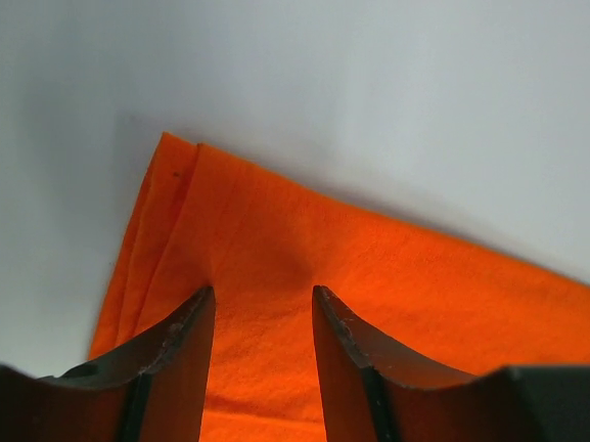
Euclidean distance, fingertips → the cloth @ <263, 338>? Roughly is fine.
1 inch

